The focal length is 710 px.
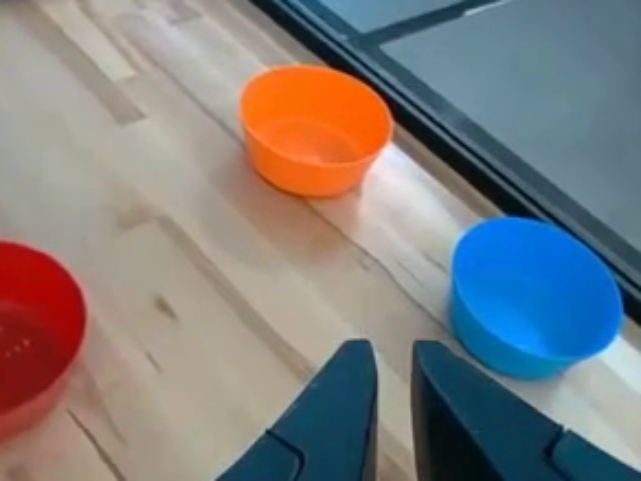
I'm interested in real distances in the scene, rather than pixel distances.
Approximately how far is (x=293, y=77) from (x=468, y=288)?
0.226m

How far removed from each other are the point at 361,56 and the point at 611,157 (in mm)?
1698

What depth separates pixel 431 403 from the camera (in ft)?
0.304

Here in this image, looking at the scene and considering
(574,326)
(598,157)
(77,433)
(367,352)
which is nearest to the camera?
(367,352)

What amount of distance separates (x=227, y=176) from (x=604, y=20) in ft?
8.408

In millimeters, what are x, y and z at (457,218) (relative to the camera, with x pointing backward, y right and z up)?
(-571, 110, 18)

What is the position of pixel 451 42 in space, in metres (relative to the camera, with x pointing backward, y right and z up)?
(-2.388, 0.437, 0.658)

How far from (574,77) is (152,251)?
7.226 ft

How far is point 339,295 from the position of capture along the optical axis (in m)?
0.498

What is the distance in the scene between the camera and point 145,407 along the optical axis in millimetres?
417

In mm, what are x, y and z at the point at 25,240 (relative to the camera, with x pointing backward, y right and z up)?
(-481, -196, 0)

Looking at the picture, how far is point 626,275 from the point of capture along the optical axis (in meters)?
0.535

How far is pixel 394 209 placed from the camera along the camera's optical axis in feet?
1.851

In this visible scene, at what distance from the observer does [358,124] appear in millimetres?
586

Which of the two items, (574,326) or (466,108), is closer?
(574,326)

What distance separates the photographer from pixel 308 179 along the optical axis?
0.532m

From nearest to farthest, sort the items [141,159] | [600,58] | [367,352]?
[367,352]
[141,159]
[600,58]

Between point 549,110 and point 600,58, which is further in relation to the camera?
point 600,58

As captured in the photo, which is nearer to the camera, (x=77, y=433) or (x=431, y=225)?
(x=77, y=433)

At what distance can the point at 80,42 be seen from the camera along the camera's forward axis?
2.078 feet

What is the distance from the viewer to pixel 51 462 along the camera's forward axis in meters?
0.386

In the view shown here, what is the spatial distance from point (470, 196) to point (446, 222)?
4.2 cm

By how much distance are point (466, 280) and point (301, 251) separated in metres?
0.119
